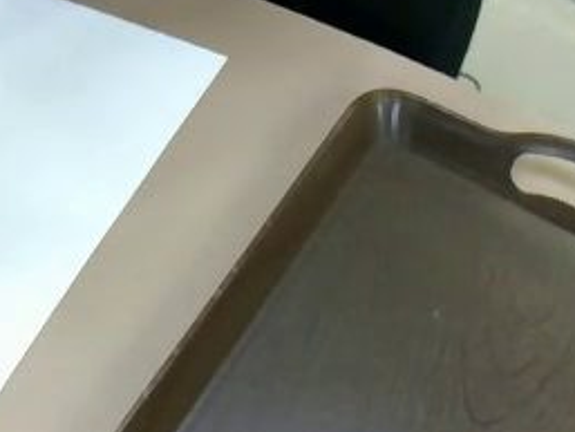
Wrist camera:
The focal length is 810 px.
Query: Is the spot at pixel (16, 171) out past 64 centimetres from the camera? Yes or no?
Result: no
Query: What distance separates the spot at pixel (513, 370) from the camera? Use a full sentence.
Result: Seen from the camera, the spot at pixel (513, 370) lies at a depth of 42.3 centimetres.
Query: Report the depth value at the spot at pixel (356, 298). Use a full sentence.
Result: From the viewpoint of this photo, the spot at pixel (356, 298) is 44.8 centimetres away.
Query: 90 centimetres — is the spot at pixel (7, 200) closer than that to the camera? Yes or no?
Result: yes
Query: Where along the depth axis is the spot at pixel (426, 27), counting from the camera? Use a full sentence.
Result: Seen from the camera, the spot at pixel (426, 27) lies at a depth of 81.4 centimetres.
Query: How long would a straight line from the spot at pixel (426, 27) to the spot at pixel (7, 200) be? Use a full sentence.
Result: A string stretched from the spot at pixel (426, 27) to the spot at pixel (7, 200) would measure 48.7 centimetres.
